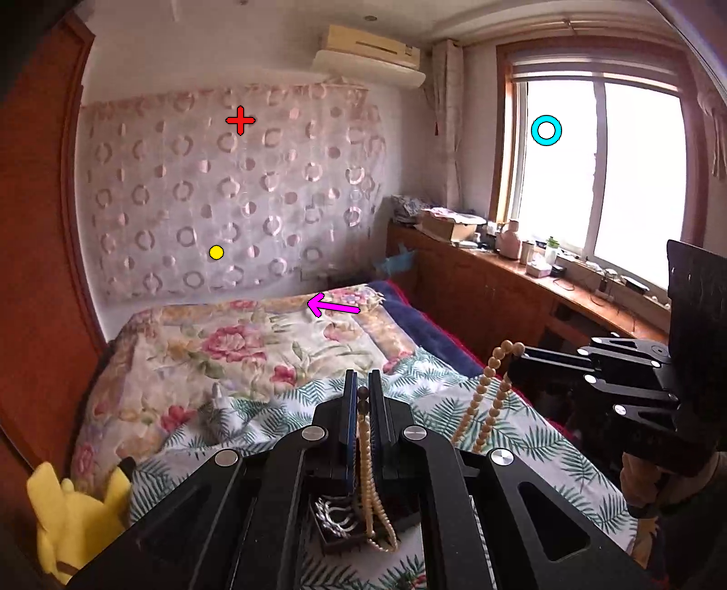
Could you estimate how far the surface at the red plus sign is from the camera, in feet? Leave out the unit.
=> 4.7
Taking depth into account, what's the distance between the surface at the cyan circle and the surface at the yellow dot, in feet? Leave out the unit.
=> 8.2
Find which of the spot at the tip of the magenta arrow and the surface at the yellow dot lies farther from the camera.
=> surface at the yellow dot
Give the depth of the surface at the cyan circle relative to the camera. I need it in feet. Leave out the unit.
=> 4.3
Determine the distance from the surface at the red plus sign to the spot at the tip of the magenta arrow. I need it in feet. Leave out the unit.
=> 4.5
